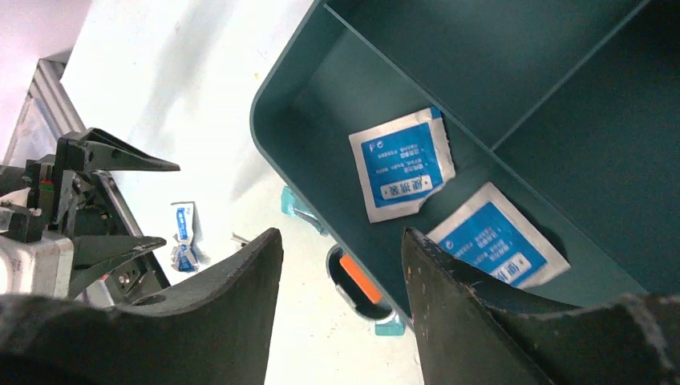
<question>how far the dark teal compartment tray seen at (548, 75) from gripper fingers
Roughly is fine.</question>
<answer>approx. 107 mm</answer>
